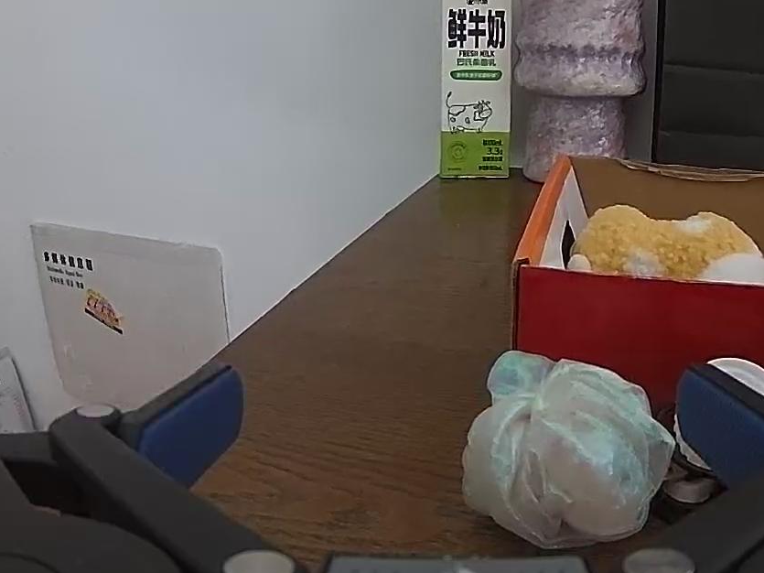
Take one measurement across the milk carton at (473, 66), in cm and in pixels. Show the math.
Real size ≈ 7.1 cm
Edge pixels: (441, 66), (511, 67)
Size in pixels = √((511 − 441)² + (67 − 66)²) = 70 px
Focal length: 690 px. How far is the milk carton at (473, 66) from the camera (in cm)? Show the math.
Depth = focal length × real size / size in pixels = 690 × 7.1 / 70 = 70.0 cm
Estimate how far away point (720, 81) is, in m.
0.620
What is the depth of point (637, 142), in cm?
72.9
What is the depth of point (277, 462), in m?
0.247
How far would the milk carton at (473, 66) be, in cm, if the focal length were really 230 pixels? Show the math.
Depth = focal length × real size / size in pixels = 230 × 7.1 / 70 = 23.3 cm
